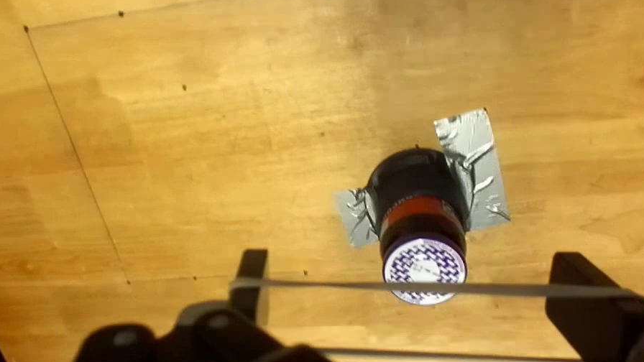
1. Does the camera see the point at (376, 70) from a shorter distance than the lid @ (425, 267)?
no
